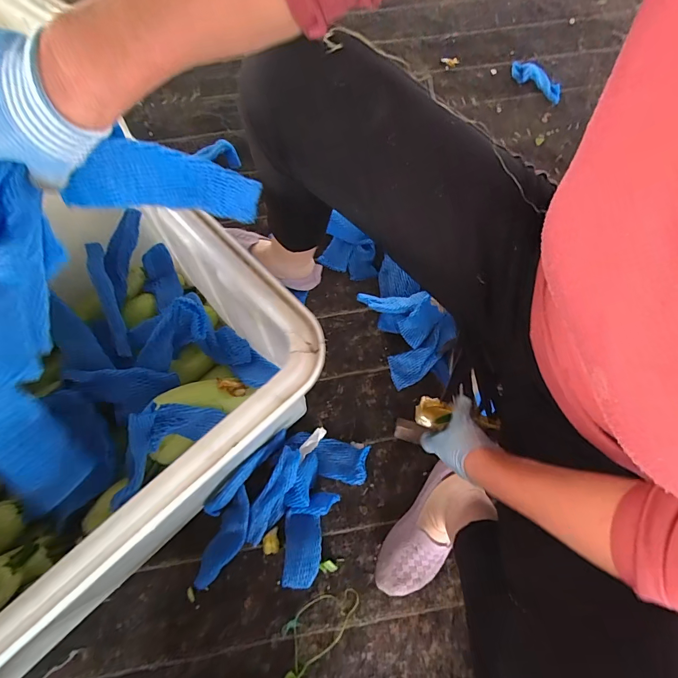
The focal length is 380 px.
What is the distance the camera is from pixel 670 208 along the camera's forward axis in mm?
172

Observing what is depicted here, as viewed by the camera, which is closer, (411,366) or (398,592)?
(398,592)

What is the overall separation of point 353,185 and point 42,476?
0.387 m

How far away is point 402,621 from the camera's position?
57.6 cm

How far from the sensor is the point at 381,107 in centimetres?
33.6

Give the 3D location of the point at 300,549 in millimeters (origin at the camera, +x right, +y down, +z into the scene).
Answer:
(-61, 330, 593)

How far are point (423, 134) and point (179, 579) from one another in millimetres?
700

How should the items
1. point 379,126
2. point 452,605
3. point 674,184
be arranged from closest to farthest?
point 674,184, point 379,126, point 452,605

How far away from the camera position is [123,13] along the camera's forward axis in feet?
0.720

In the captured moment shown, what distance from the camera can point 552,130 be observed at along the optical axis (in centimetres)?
90.5

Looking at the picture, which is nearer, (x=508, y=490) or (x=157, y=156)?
(x=157, y=156)

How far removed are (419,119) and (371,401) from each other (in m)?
0.467

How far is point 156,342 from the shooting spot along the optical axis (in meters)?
0.535

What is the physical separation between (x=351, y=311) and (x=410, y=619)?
1.714 ft

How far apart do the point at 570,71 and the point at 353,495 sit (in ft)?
3.895

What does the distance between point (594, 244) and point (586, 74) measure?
1.125 m

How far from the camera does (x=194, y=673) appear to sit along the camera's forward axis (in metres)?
0.553

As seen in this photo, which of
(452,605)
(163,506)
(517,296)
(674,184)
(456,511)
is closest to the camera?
(674,184)

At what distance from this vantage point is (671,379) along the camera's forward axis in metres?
0.184

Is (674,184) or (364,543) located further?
(364,543)

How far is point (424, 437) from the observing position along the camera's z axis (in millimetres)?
541

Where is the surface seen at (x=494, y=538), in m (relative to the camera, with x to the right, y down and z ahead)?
(0.182, 0.234, 0.443)

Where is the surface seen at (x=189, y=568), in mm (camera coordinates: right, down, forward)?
(-238, 364, 601)
